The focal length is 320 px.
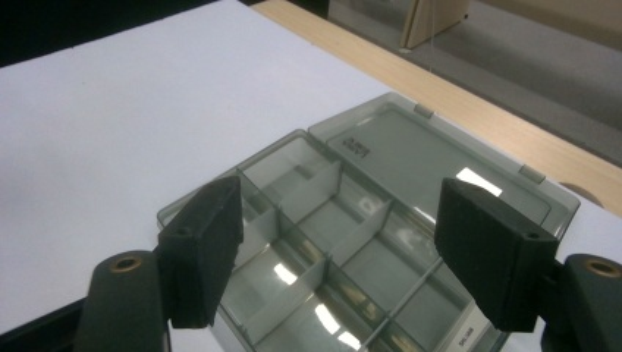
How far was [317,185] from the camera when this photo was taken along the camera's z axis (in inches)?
9.36

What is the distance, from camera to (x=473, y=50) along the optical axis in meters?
1.74

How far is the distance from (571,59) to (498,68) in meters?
0.42

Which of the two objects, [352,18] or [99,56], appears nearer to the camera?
[99,56]

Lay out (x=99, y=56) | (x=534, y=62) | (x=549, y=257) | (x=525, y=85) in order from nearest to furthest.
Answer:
(x=549, y=257) < (x=99, y=56) < (x=525, y=85) < (x=534, y=62)

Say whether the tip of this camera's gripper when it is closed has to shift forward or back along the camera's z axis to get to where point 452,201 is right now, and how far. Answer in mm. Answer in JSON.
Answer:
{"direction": "back", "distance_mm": 22}

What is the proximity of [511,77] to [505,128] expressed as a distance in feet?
4.93

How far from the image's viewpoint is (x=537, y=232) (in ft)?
0.22

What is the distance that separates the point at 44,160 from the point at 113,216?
0.336 ft

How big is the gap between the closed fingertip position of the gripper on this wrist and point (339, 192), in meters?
0.16

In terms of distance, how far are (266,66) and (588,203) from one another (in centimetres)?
35.8

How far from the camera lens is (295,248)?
0.23 metres

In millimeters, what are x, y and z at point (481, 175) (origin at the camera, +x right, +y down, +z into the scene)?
(154, -1, 286)

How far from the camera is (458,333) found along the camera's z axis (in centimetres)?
17.0

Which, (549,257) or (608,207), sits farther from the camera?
(608,207)

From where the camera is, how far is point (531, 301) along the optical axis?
69mm

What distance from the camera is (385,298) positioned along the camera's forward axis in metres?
0.22

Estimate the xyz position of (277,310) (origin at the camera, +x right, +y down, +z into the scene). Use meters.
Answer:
(-0.019, 0.078, 0.185)

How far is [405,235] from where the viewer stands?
247 mm

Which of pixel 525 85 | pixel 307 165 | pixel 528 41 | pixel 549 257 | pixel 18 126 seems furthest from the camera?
pixel 528 41

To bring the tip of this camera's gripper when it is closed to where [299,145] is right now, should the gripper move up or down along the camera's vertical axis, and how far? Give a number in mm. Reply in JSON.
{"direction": "up", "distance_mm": 32}

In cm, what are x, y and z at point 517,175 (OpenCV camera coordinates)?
(18.6, -0.1, 28.5)

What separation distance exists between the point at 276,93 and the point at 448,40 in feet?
5.87

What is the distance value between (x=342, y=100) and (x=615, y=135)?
60.98 inches

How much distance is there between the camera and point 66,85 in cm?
35.9

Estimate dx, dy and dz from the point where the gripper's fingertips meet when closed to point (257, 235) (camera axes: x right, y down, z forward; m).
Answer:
(-0.045, 0.034, 0.105)
